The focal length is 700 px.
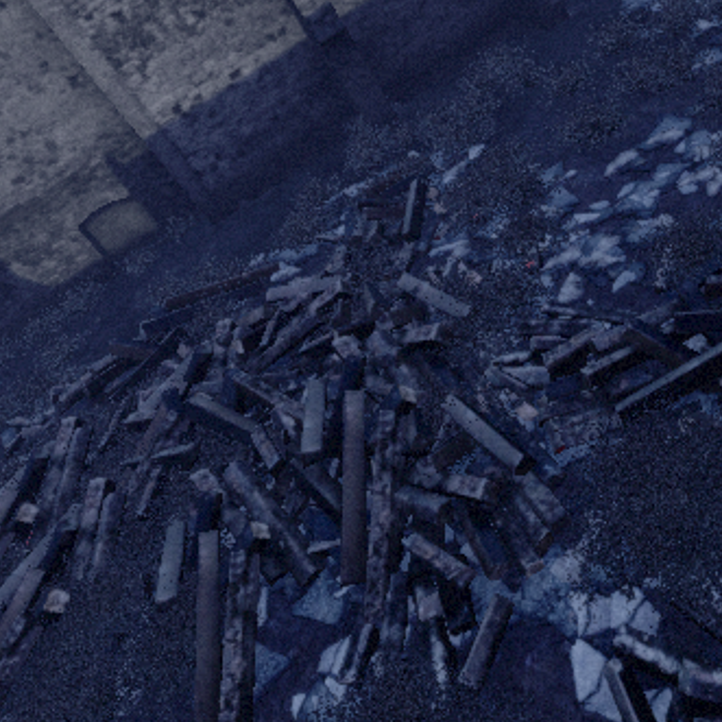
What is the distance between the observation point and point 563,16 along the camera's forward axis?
13.9 metres

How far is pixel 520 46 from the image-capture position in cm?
1420

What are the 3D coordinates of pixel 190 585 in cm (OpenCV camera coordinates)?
(-145, 198, 682)

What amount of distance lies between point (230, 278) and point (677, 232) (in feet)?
25.1

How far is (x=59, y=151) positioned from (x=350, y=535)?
40.9 ft

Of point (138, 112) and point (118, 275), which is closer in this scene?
point (138, 112)

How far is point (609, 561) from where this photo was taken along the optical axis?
186 inches

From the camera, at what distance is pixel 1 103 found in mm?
14825

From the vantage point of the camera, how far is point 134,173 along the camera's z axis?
16.0 metres

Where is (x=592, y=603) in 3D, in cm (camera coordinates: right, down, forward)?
(166, 169, 490)

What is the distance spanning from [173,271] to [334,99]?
5.07 meters

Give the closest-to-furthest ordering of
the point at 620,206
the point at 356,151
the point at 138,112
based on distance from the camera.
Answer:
the point at 620,206, the point at 356,151, the point at 138,112

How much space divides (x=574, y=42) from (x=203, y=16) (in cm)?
738

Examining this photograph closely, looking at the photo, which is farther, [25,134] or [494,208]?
[25,134]

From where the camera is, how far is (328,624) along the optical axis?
6.21 metres

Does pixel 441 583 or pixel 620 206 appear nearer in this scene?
pixel 441 583

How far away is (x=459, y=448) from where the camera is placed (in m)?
6.34

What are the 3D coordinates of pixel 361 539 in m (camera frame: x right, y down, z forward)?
(0.06, 1.56, 6.46)

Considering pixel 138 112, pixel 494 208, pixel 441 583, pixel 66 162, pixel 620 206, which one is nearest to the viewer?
pixel 441 583

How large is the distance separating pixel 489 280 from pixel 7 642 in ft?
20.0

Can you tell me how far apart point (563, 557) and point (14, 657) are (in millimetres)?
5551

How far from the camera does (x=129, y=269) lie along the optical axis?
16.2 meters

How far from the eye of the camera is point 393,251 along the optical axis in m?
10.2
